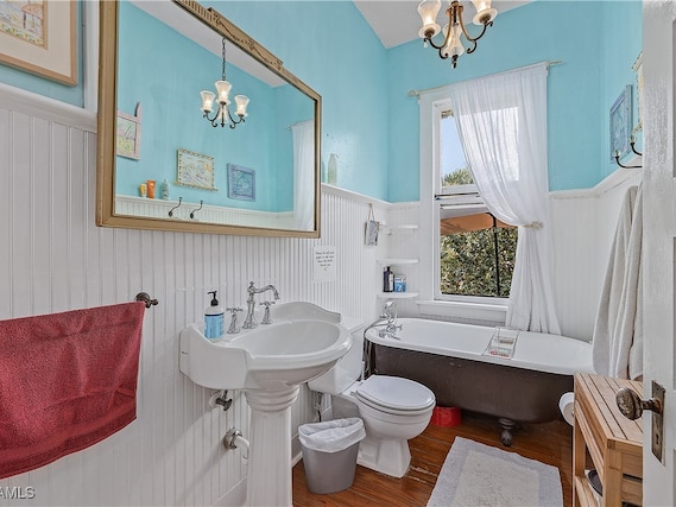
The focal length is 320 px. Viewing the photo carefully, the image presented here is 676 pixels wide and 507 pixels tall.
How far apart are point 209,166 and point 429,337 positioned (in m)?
2.31

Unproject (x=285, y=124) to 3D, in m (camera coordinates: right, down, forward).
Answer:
(-0.29, -0.71, 1.77)

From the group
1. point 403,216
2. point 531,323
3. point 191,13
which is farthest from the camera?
point 403,216

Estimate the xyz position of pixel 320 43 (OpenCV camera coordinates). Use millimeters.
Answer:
(-121, -1411, 2162)

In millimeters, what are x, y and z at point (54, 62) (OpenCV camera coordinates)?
(-806, -543, 901)

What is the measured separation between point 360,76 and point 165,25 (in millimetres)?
1857

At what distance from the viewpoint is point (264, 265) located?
1642 mm

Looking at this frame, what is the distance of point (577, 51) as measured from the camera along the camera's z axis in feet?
8.51

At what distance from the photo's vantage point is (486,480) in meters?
1.74

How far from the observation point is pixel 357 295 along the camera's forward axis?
2.61 meters

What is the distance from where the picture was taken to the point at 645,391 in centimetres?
67

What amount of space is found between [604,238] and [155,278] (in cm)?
284

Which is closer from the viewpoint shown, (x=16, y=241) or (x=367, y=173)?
(x=16, y=241)

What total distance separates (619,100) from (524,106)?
33.5 inches

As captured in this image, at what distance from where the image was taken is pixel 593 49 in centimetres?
254

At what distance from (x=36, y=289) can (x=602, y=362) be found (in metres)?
2.19

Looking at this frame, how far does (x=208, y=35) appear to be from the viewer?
1334mm

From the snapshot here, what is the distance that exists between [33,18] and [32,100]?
23 centimetres

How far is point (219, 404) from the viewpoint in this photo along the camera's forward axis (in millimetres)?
1387

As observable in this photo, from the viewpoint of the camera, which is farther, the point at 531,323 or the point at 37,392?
the point at 531,323

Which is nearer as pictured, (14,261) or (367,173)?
(14,261)

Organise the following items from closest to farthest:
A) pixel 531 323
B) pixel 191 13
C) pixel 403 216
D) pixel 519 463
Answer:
pixel 191 13 < pixel 519 463 < pixel 531 323 < pixel 403 216

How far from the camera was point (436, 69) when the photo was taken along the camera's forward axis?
306 cm
